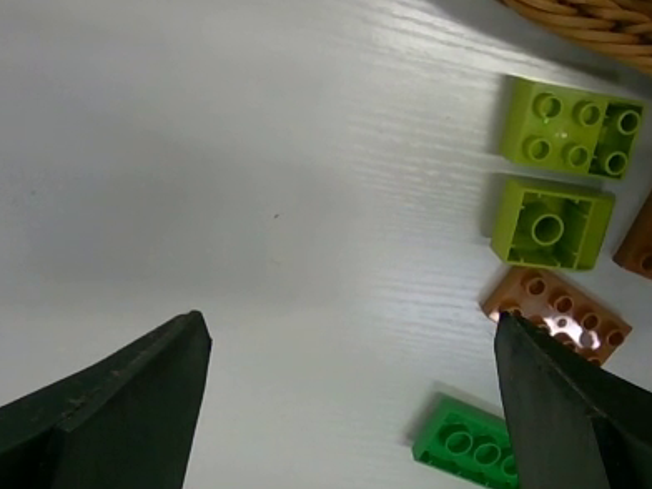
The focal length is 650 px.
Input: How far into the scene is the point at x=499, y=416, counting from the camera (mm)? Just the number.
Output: 303
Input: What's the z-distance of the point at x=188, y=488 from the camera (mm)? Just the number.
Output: 305
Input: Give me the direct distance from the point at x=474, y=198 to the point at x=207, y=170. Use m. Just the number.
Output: 0.107
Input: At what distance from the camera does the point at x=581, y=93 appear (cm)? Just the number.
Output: 23.6
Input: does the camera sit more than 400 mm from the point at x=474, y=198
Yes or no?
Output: no
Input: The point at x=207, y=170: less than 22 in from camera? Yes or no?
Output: yes
